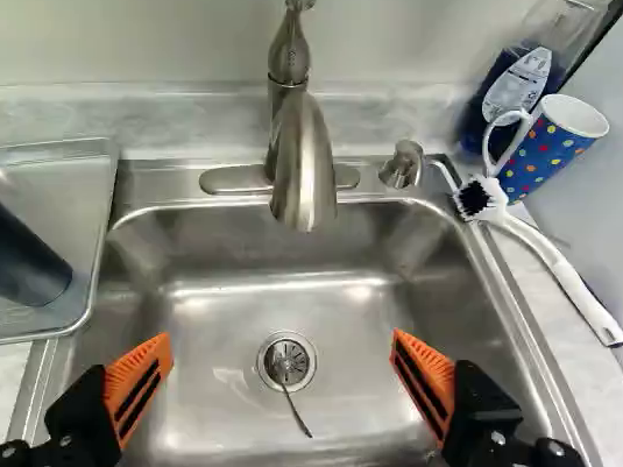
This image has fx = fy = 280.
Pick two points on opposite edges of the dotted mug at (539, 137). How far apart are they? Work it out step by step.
Real span ≈ 9.9 cm
Opposite edges: (518, 110), (562, 167)
Span in pixels = sqrt((562 - 518)^2 + (167 - 110)^2) = 72 px
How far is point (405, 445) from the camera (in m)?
0.448
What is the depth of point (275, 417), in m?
0.491
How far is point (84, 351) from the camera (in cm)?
33.4
